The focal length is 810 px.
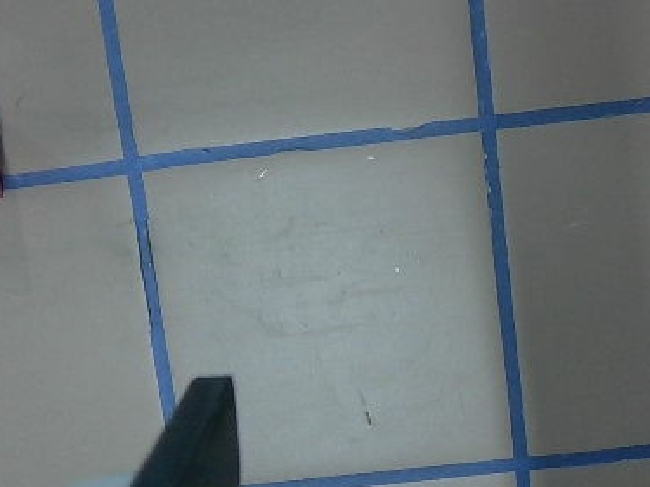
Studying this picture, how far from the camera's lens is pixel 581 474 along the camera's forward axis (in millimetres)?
555

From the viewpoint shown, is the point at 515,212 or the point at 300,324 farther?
the point at 300,324

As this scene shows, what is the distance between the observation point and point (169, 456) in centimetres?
12.0

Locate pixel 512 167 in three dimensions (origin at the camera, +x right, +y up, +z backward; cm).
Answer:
(12.3, 5.0, -52.4)

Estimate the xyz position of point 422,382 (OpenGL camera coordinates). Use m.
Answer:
(0.067, -0.095, -0.559)

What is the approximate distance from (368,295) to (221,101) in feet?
0.533

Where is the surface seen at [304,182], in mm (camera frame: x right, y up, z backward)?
(-14, 41, -545)

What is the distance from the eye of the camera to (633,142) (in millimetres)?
509

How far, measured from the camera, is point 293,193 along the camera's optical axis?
547 millimetres

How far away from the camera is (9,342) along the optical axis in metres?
0.594

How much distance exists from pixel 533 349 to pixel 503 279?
0.052m

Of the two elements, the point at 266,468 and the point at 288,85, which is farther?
the point at 266,468

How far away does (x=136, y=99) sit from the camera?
1.809 feet

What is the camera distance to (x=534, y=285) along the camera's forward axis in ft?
1.757

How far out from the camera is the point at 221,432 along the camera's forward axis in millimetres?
137

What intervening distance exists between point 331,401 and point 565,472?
169mm

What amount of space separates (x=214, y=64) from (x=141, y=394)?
0.233 metres

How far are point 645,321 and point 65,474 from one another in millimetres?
418

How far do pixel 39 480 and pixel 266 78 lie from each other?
327 mm

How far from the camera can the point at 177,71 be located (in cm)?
54.4
